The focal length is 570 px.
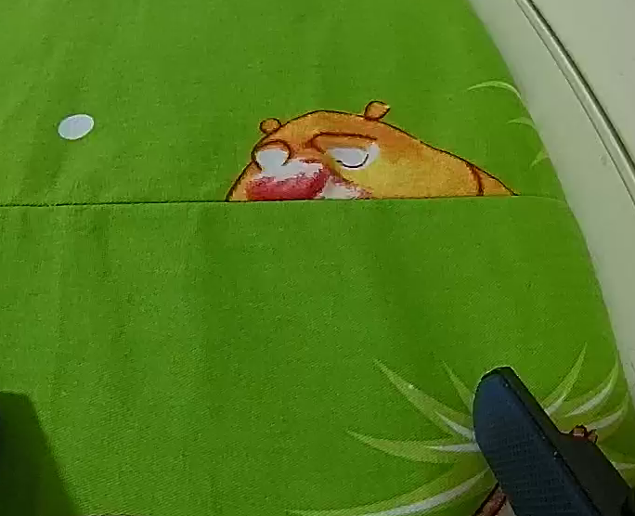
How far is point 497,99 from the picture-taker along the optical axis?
169mm

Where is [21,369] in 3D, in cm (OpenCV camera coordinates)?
(-6.3, 2.5, 11.1)

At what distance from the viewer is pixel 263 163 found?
0.15 m

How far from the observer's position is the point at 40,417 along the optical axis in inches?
4.17

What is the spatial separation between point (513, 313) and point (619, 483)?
5.8cm

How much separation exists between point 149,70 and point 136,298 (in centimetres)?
7.9

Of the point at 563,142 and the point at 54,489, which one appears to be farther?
the point at 563,142

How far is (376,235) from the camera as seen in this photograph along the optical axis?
0.14 metres

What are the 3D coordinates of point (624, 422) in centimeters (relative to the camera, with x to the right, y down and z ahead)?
(7.3, 3.9, 11.7)

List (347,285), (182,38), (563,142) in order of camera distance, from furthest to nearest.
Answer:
(182,38) → (563,142) → (347,285)

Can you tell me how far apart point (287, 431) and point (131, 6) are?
155 millimetres

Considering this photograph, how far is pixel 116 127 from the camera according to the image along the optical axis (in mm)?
150

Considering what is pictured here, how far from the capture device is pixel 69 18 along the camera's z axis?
0.18 m

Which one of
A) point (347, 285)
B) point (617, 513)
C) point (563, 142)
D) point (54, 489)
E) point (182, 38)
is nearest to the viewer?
point (617, 513)

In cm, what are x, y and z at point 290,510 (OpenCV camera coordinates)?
(-0.4, 4.9, 10.3)

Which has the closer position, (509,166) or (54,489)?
(54,489)

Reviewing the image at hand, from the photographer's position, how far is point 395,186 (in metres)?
0.15

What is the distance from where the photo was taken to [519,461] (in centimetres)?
9.5

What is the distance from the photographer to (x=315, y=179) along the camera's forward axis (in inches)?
5.71

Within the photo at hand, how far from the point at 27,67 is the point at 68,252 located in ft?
0.26

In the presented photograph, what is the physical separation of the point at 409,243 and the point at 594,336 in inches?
2.05

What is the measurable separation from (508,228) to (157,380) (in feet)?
0.31

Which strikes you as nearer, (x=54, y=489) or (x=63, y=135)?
(x=54, y=489)
